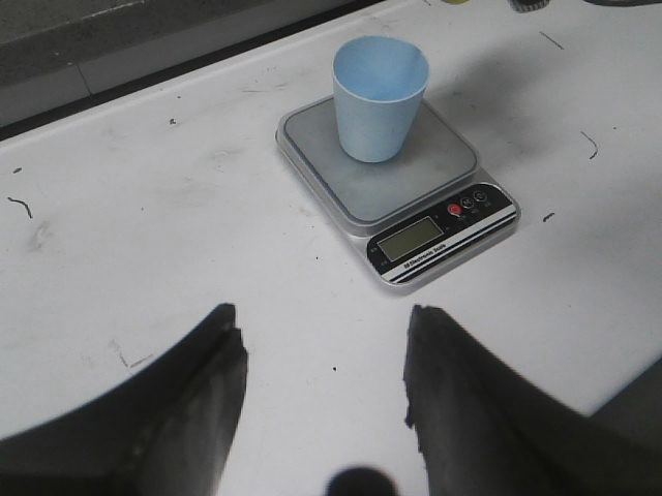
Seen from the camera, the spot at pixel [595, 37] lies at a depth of 61.2 centimetres.
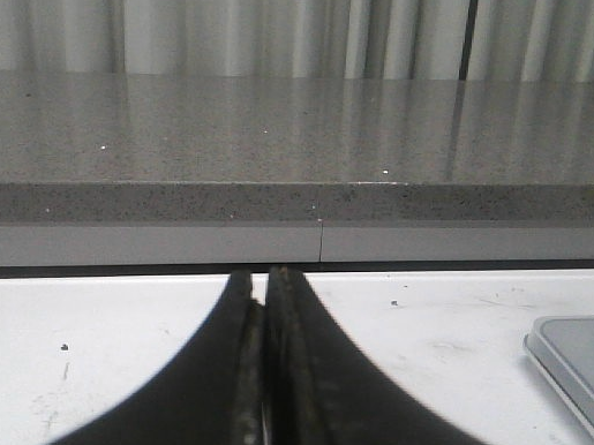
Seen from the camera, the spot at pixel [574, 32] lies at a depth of 118.1 centimetres.
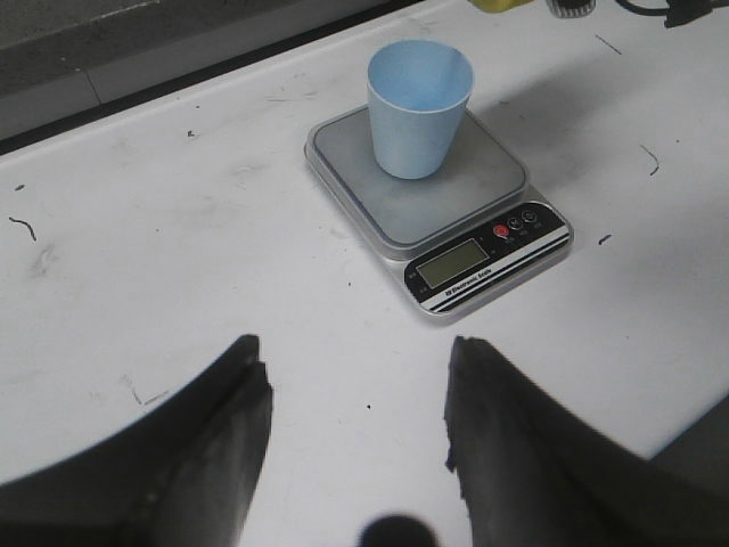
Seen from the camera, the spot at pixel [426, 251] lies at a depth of 42.1 centimetres.
